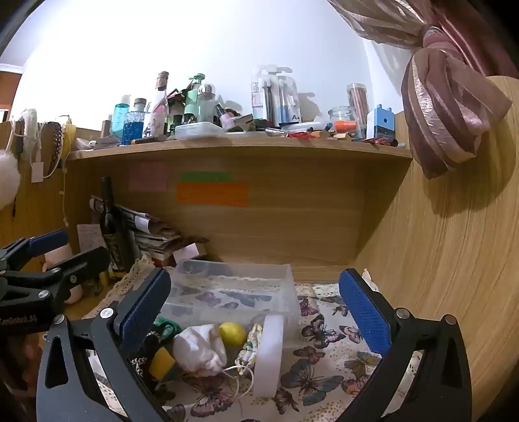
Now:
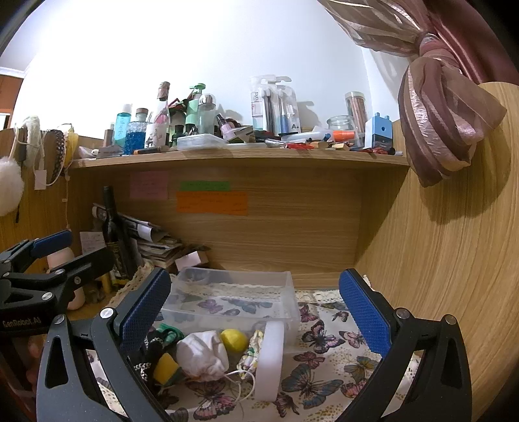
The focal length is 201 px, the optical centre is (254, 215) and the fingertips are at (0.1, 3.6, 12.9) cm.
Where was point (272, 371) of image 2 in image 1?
[271, 366]
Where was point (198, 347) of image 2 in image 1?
[196, 342]
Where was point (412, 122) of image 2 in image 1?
[417, 111]
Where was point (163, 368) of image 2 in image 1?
[159, 363]
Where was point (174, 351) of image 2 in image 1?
[170, 346]
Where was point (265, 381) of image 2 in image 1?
[264, 377]
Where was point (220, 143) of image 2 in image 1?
[219, 132]
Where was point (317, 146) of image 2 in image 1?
[319, 136]
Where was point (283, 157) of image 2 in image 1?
[284, 146]
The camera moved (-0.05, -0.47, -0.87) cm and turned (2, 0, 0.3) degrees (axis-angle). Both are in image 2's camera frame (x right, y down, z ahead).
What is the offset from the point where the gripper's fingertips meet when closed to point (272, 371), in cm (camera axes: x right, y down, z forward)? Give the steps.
In image 1: (271, 366)
Lens distortion: too large to triangulate
Depth ≈ 18.6 cm
Right of the camera ≈ 2.1 cm
Down from the camera ≈ 18.6 cm
From the fingertips = (right, down, depth) − fingertips = (2.1, 18.6, 18.6) − (0.1, 3.6, 12.9) = (2.0, 15.0, 5.7) cm
Would the fingertips close on that exact spot? no
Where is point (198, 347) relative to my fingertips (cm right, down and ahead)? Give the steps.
In image 1: (196, 342)
Lens distortion: too large to triangulate
Depth ≈ 24.6 cm
Right of the camera ≈ -8.4 cm
Down from the camera ≈ 19.9 cm
From the fingertips = (right, down, depth) − fingertips = (-8.4, 19.9, 24.6) − (0.1, 3.6, 12.9) = (-8.5, 16.3, 11.7) cm
Would the fingertips close on that exact spot? no
